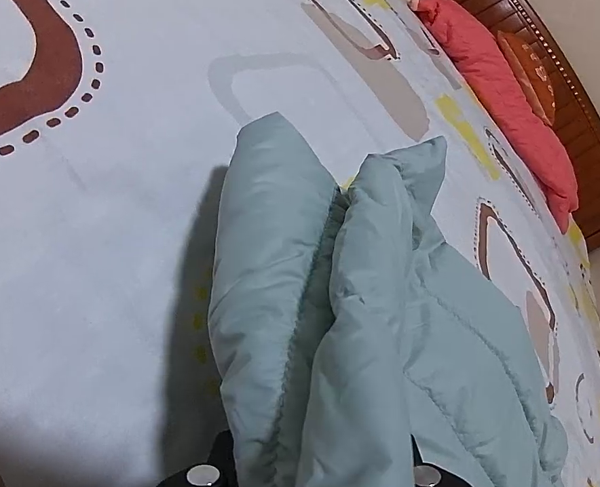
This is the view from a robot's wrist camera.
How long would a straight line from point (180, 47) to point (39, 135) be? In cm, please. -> 10.8 cm
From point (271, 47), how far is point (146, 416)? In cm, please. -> 26.2 cm
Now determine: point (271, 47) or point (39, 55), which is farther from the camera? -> point (271, 47)
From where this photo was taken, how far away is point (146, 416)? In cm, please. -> 11.5 cm
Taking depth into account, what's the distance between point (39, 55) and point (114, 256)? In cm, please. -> 9.9 cm
